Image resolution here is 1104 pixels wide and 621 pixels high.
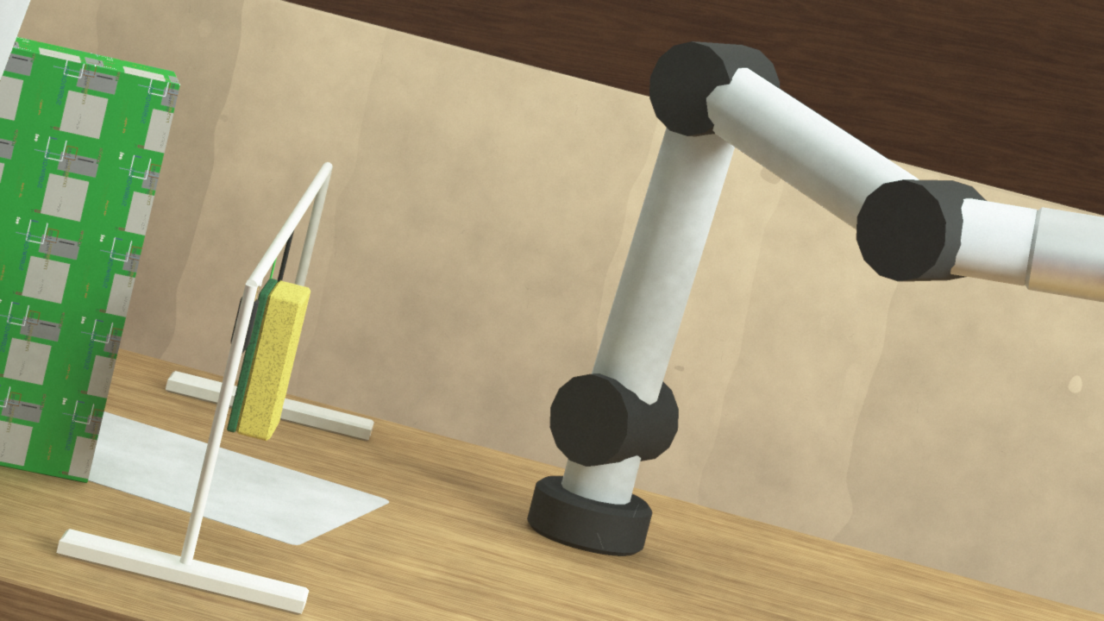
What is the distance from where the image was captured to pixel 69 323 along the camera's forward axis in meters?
2.854

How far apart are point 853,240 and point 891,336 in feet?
0.283

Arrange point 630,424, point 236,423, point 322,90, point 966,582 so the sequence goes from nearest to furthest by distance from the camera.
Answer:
point 236,423 < point 630,424 < point 966,582 < point 322,90

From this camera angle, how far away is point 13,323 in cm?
284.8

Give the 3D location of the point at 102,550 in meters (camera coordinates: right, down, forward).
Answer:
(-0.285, 0.152, 2.676)

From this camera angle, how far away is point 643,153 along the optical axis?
11.491 ft

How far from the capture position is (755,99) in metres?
2.949

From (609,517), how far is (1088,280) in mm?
450

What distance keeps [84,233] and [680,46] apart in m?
0.455

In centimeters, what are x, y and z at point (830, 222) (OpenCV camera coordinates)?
(23.0, -7.3, 349.1)

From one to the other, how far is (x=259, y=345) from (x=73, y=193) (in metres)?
0.170

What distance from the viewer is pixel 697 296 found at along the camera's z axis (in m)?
3.514

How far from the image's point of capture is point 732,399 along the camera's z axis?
138.69 inches

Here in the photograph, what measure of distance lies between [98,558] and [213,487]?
0.289 metres

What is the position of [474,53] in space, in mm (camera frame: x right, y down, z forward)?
(-64, -213, 3510)

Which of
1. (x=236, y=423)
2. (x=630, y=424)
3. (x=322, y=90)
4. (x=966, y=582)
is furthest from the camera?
(x=322, y=90)

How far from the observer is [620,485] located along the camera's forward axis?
306.2cm

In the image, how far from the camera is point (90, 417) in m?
2.870

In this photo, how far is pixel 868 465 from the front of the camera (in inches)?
138.42

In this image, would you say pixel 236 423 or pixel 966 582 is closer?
pixel 236 423

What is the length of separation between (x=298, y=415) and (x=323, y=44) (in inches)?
16.70

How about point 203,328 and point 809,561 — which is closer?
point 809,561
